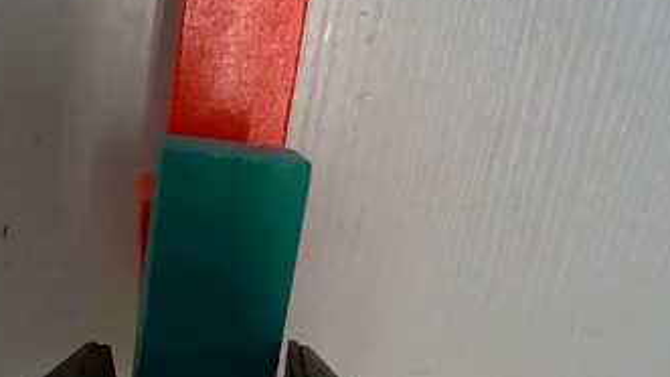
Query: A vertical line starts at the photo's centre and slides sideways. To reach a side edge without ever crossing the teal bar seen at (213, 333), which way should it slide, left or right?
Result: right
Query: If pixels are streamed from the bottom row upward, does the teal bar seen at (213, 333) arrive after the red bar seen at (245, 17)?
Result: no
